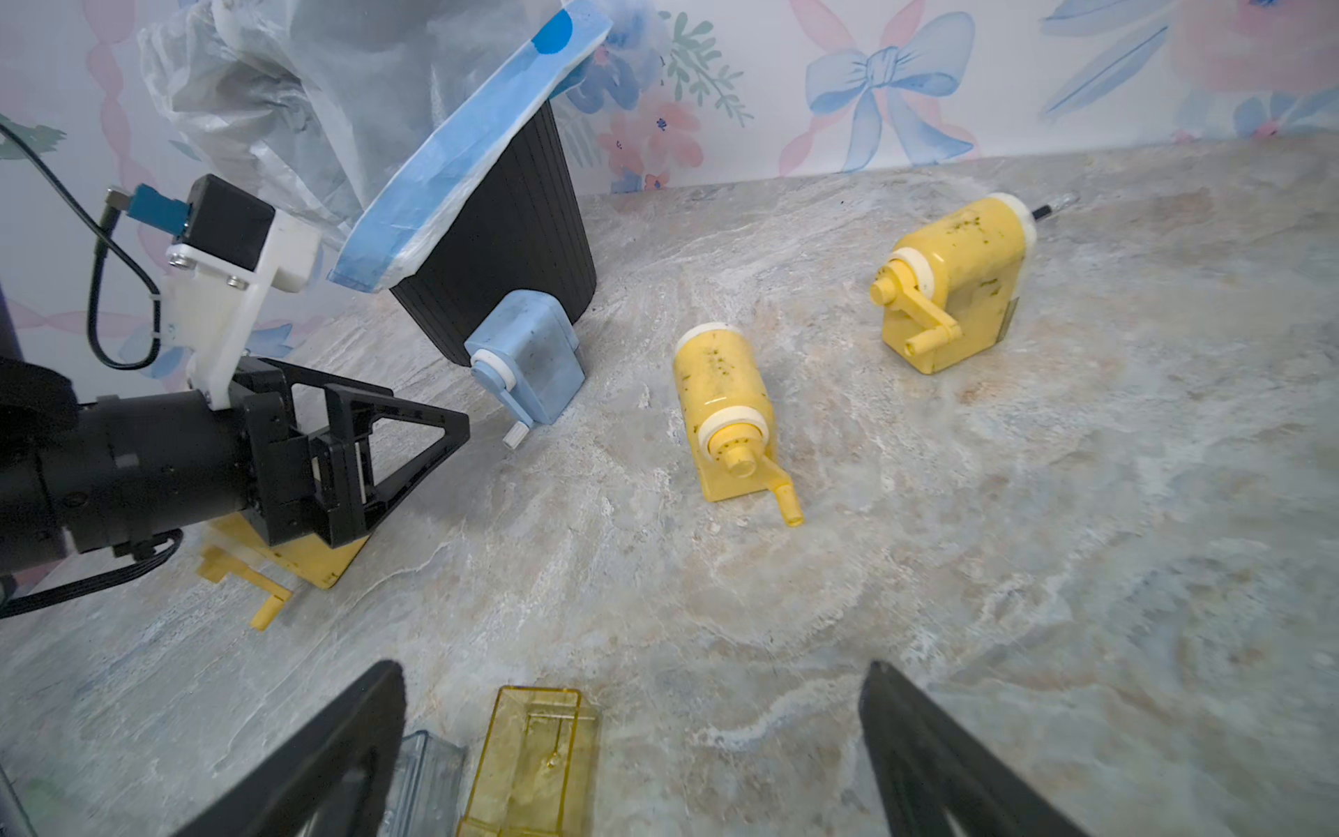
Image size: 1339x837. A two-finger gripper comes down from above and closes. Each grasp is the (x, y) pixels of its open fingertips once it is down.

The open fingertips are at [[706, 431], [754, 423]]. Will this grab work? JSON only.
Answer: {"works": false, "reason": "too_narrow"}

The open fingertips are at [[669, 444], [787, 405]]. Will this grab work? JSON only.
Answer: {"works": true}

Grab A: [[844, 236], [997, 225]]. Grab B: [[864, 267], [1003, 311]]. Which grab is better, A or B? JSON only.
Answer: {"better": "B", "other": "misses"}

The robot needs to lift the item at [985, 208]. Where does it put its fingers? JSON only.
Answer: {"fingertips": [[867, 278], [1043, 272]]}

